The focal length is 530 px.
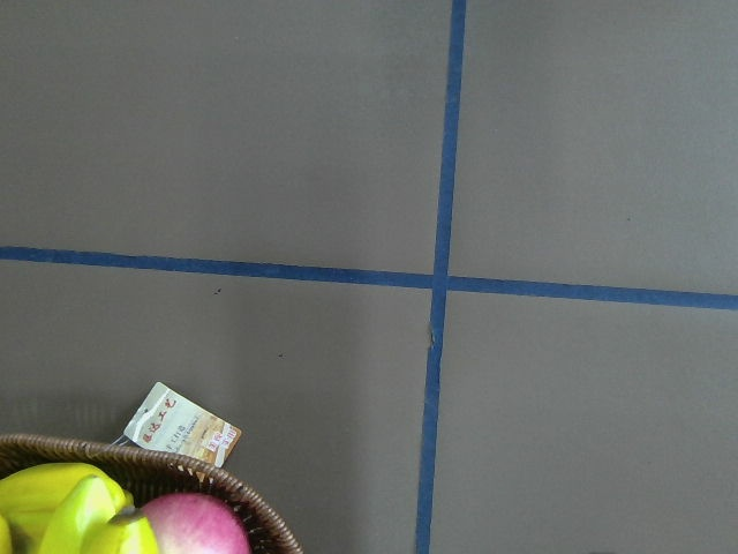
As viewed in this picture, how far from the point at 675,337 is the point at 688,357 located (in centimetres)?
1.6

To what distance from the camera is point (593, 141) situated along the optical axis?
375mm

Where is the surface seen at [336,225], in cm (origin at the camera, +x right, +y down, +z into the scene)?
(-2.5, -3.6, 38.5)

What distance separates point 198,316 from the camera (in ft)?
1.28

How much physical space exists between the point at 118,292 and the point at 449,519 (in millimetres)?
289

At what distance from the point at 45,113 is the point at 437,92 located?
0.966ft

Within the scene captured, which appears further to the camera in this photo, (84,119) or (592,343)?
(84,119)

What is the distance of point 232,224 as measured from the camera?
15.35 inches

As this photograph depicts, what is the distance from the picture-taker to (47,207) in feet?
1.31

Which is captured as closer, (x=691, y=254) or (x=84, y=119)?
(x=691, y=254)

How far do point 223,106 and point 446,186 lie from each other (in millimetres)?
175

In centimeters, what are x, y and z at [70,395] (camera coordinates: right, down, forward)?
(-22.1, 8.9, 39.3)

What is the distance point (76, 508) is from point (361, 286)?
0.713ft

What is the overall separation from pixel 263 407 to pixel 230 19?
11.30 inches

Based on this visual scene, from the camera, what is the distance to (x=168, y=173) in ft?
1.29

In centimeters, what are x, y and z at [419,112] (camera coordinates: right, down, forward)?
(3.5, -11.7, 38.3)

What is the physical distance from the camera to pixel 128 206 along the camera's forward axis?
395 mm

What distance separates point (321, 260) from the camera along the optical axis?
38.5cm

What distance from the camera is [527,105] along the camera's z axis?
378 millimetres

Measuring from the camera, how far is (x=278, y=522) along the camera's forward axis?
33.6cm
